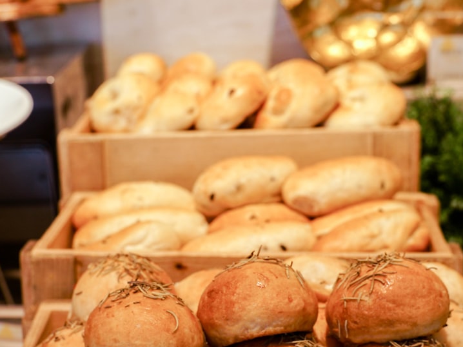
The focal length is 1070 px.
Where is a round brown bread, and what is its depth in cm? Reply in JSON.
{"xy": [387, 301], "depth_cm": 68.5}
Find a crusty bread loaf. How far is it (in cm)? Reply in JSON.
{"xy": [255, 239], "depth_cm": 85.2}
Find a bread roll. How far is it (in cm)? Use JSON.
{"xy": [124, 220], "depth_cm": 90.1}
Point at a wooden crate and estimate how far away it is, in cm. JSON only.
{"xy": [68, 262], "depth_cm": 85.0}
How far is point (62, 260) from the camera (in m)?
0.85
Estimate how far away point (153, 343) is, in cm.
66.7
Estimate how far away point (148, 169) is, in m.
1.00
